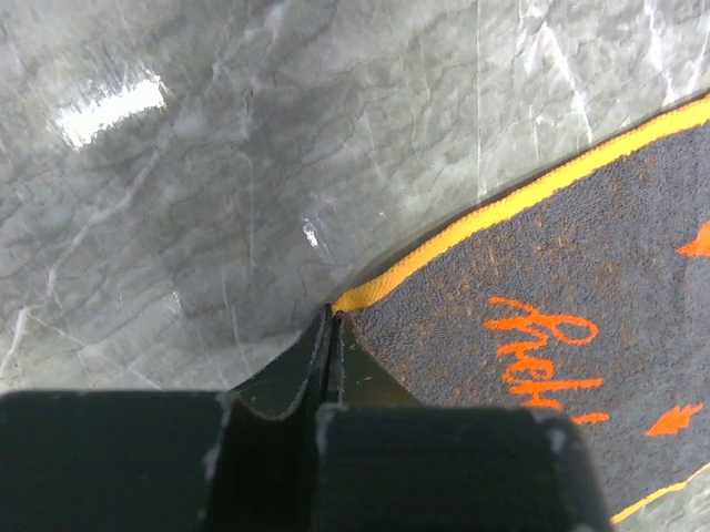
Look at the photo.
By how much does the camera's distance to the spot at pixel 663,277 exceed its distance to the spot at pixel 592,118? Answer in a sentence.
Depth-wise, the spot at pixel 663,277 exceeds the spot at pixel 592,118 by 41 mm.
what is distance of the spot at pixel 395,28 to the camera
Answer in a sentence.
From where the picture was taken, the spot at pixel 395,28 is about 121 mm away.
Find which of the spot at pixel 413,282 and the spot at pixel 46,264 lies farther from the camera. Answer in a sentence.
In terms of distance to the camera, between the spot at pixel 413,282 and the spot at pixel 46,264 the larger belongs to the spot at pixel 413,282.
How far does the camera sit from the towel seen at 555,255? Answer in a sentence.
The z-distance from the camera to the towel seen at 555,255 is 169 mm.
